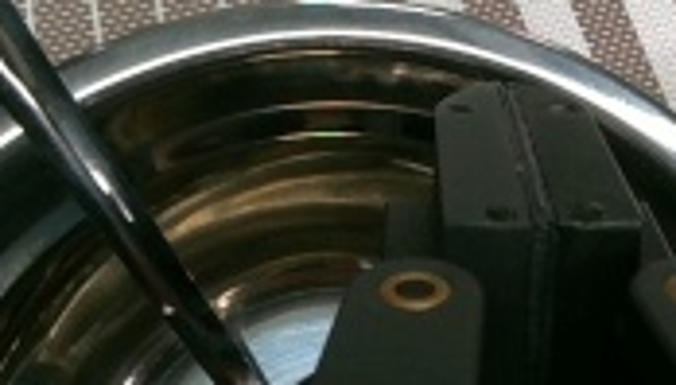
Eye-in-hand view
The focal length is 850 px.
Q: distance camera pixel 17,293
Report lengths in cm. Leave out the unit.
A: 12.3
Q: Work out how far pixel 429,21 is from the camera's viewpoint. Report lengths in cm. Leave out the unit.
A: 11.6
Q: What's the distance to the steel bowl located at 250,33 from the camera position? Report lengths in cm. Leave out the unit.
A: 11.6
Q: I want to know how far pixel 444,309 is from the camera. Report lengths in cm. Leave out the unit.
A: 6.9
